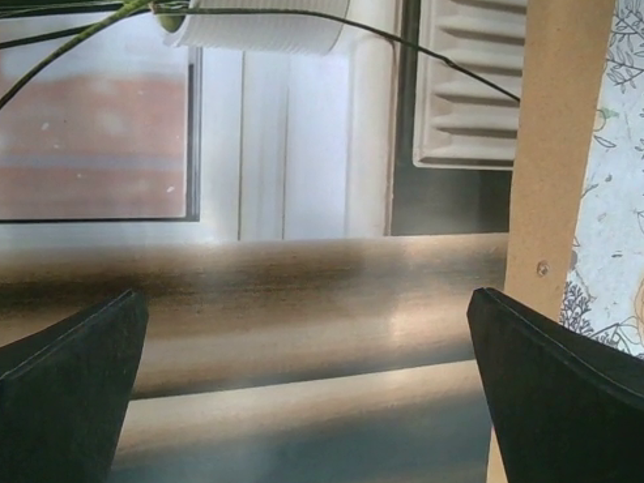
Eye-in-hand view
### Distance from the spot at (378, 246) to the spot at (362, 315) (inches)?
0.9

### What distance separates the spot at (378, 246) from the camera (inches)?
7.0

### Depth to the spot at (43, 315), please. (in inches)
5.7

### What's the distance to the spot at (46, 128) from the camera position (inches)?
5.4

